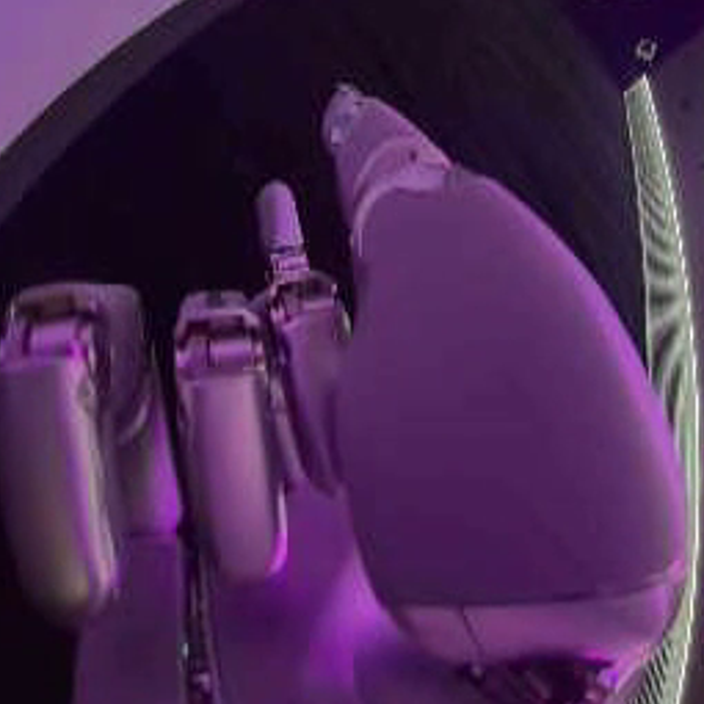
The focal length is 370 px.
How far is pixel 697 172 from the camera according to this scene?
1380 mm

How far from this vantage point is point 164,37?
9.74 inches

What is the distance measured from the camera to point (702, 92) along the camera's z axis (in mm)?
1407

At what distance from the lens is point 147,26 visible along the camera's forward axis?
8.84 inches

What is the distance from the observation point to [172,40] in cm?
26.4

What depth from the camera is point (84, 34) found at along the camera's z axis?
0.159 meters

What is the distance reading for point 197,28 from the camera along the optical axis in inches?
11.38

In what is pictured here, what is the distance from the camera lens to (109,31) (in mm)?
177

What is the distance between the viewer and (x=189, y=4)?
0.802 ft
